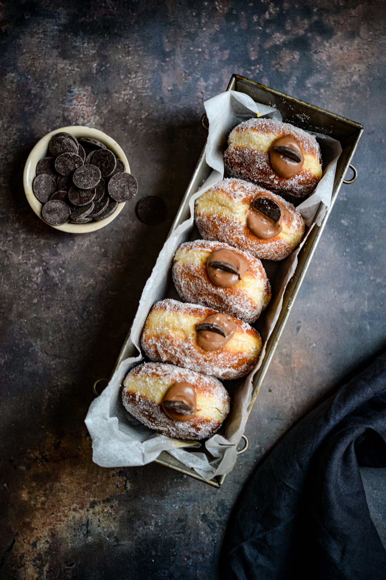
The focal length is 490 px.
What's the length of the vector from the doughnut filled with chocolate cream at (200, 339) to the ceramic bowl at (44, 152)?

20.6 cm

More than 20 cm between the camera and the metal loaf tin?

yes

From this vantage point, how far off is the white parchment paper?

36.8 cm

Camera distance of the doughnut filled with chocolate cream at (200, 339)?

34.8 cm

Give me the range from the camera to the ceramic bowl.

40.8 cm

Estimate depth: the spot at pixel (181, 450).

37.1 cm

